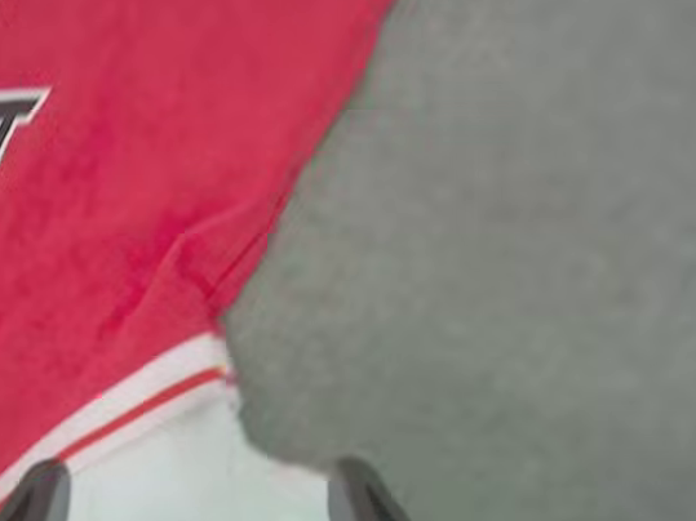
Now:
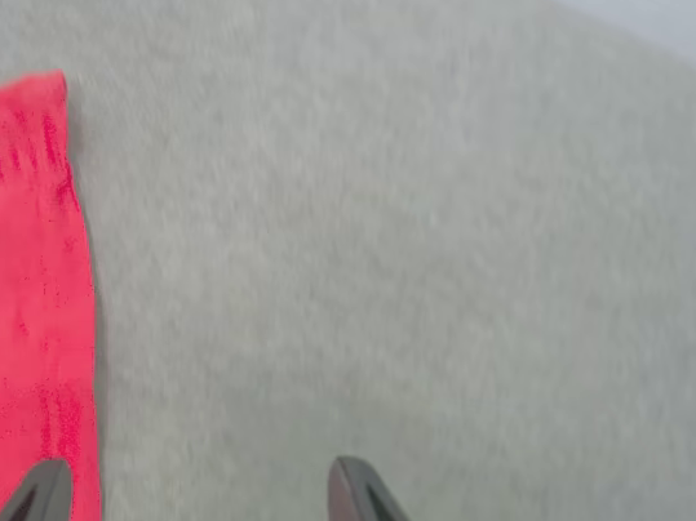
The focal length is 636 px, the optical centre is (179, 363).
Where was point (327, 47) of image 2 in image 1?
out of view
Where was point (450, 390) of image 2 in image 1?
out of view
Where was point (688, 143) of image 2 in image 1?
out of view
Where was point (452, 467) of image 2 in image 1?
out of view
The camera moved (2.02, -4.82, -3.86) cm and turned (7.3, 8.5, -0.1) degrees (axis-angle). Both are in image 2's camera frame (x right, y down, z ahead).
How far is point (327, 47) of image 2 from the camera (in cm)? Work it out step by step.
In image 1: out of view, so can't triangulate
Depth by eye ≈ 27.4 cm
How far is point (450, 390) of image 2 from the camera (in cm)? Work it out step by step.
In image 1: out of view, so can't triangulate
Depth by eye ≈ 23.0 cm
